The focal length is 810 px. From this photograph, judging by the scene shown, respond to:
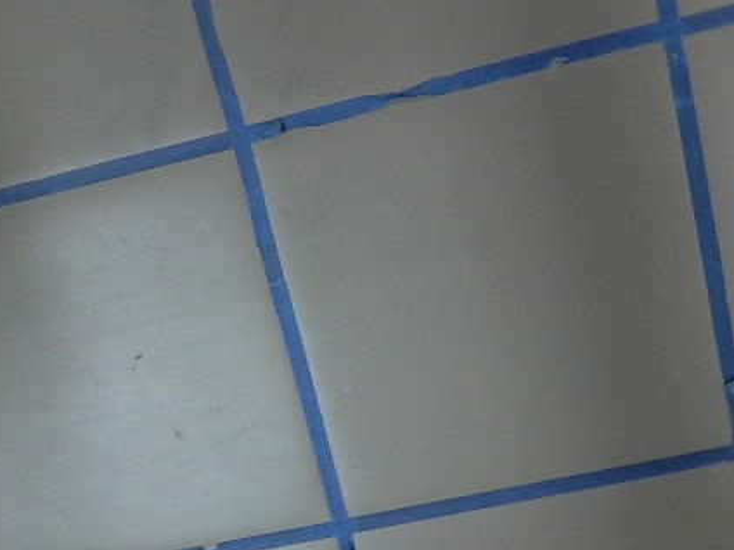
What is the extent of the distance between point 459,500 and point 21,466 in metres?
0.273

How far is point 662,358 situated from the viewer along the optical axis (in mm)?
455

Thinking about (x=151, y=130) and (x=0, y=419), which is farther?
(x=0, y=419)

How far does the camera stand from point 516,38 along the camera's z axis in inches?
16.98

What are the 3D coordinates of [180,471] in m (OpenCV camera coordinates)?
(-0.114, 0.121, 0.495)

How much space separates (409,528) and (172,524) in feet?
0.485

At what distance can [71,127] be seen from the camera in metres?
0.462

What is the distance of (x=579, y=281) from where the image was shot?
451 millimetres

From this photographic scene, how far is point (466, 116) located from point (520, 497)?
226 mm

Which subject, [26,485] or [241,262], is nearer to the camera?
[241,262]

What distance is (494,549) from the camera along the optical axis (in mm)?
485

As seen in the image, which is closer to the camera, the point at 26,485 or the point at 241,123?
the point at 241,123

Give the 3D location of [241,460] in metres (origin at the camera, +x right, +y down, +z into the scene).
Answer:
(-0.076, 0.113, 0.490)

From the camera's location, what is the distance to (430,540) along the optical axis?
1.601ft

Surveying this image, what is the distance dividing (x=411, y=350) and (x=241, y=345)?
100 mm

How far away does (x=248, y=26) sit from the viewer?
0.443 metres

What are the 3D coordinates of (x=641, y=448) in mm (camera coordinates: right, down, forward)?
(160, 102, 466)

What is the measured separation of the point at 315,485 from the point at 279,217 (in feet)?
0.540

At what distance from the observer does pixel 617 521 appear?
47.5 centimetres

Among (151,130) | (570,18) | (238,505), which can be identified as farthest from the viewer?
(238,505)

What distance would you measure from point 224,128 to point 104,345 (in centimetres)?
14.9

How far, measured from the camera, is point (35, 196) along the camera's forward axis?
472 mm

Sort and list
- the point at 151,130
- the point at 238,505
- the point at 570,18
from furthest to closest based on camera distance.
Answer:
the point at 238,505 → the point at 151,130 → the point at 570,18
